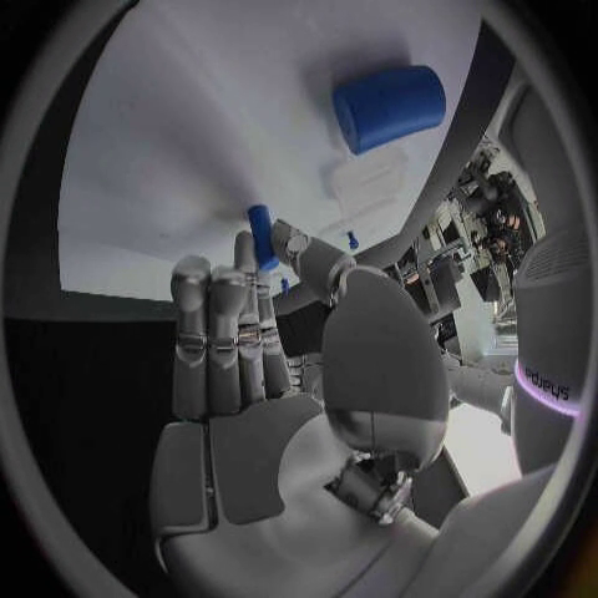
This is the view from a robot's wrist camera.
<question>Of the small blue peg at (x=261, y=233) and the spot at (x=254, y=156), which one is farther from the camera?</question>
<answer>the small blue peg at (x=261, y=233)</answer>
<question>The spot at (x=232, y=355) nearer to the lens than the spot at (x=242, y=214)?</question>
<answer>yes</answer>
<question>Calculate the distance from the small blue peg at (x=261, y=233) to the spot at (x=242, y=214).</question>
<answer>roughly 3.0 centimeters</answer>
<question>Which is nearest the camera out of the spot at (x=358, y=130) and the spot at (x=405, y=185)?</question>
<answer>the spot at (x=358, y=130)</answer>
